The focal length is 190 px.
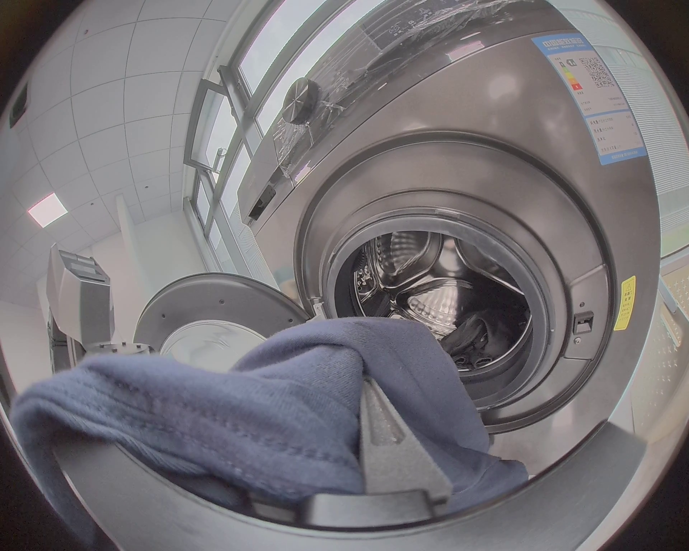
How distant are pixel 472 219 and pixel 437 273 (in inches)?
14.10

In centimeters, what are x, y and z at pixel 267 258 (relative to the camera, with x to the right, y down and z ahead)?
(-16.9, -3.7, 39.0)

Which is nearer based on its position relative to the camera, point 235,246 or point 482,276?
point 482,276

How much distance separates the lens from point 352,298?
13.91 inches

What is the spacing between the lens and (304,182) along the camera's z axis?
230mm

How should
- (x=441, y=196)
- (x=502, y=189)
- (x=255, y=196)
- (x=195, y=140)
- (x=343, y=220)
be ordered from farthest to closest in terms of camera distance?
1. (x=195, y=140)
2. (x=255, y=196)
3. (x=343, y=220)
4. (x=441, y=196)
5. (x=502, y=189)

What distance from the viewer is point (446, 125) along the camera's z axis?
113 mm

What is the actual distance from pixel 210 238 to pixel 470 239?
375.1cm

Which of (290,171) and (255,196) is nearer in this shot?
(290,171)

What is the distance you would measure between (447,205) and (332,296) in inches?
8.41

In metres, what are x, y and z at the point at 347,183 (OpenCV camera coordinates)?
(0.002, -0.105, 0.201)

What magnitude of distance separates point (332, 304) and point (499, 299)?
381 millimetres

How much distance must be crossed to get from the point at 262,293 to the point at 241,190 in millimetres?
228

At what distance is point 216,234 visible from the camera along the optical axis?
257.5 cm

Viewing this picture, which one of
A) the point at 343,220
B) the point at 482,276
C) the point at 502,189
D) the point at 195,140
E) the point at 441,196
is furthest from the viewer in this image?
the point at 195,140

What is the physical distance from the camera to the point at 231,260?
7.796 ft

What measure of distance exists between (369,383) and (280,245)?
1.012 feet

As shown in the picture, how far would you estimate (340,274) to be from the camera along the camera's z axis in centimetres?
27.9

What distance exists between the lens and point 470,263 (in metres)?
0.394

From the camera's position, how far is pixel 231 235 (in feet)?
7.400

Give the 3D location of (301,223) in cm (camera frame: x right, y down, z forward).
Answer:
(-6.5, -7.8, 27.2)

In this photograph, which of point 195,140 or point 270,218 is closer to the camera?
point 270,218

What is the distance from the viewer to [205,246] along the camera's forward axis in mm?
2838
